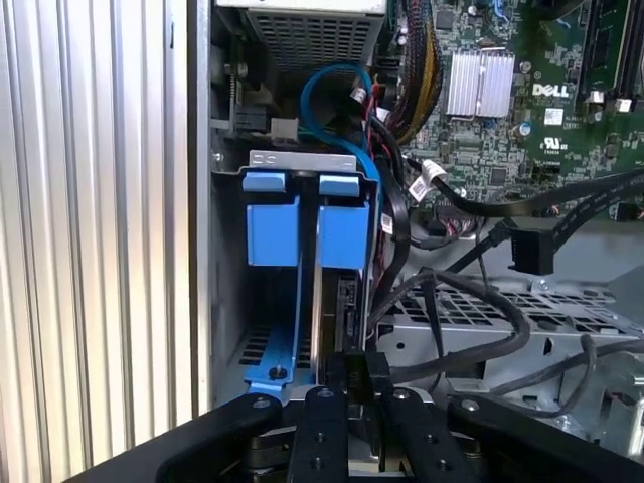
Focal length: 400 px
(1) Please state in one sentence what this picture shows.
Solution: The picture shows a black gripper positioned over the open interior of a Dell computer, which contains a green circuit board, blue plastic drive brackets and numerous cables.
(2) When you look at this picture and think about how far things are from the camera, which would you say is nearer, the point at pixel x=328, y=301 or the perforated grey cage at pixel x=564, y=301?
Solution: The point at pixel x=328, y=301.
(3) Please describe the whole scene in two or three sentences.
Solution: An open computer case is viewed from above, with a green circuit board bearing the Dell name at the upper right and blue plastic brackets in a bay near the centre. Black cables and a blue cable run through the case, and a ridged, silver-coloured surface lies along the left side. A black mechanical gripper extends into view from the bottom edge.
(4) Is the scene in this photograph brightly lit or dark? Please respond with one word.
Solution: Bright
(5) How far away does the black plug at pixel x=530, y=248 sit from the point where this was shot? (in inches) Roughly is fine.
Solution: About 5 in.
